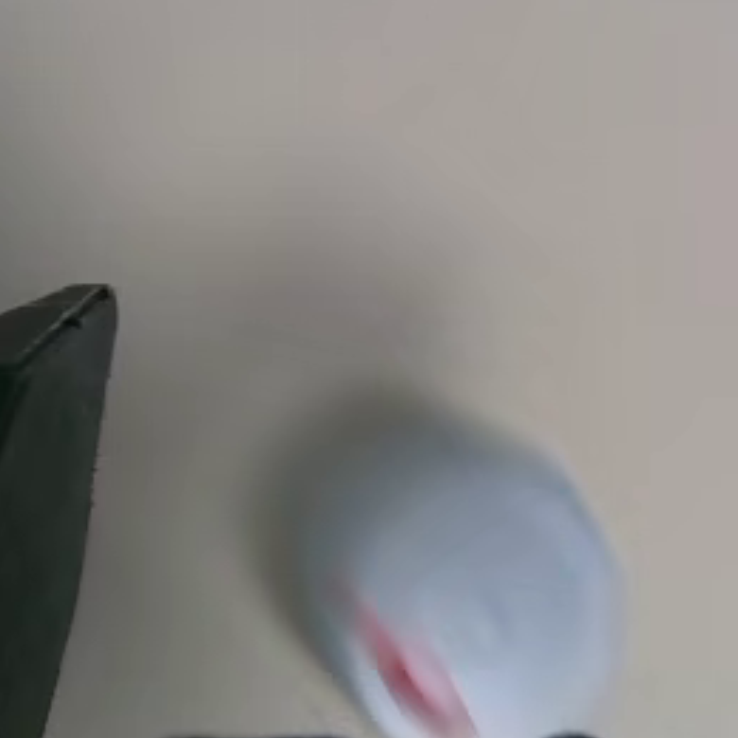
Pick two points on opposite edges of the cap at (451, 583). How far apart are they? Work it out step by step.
Real size ~ 5.6 cm
Edge pixels: (327, 666), (580, 497)
Size in pixels = sqrt((580 - 327)**2 + (666 - 497)**2) = 304 px
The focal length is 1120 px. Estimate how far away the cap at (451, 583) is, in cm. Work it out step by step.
Distance = focal length * real size / size in pixels = 1120 * 5.6 / 304 = 20.6 cm
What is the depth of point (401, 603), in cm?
19.7
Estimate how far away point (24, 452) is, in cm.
9.4
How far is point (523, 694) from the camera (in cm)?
19.3
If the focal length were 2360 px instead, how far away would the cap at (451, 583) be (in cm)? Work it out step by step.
Distance = focal length * real size / size in pixels = 2360 * 5.6 / 304 = 43.5 cm
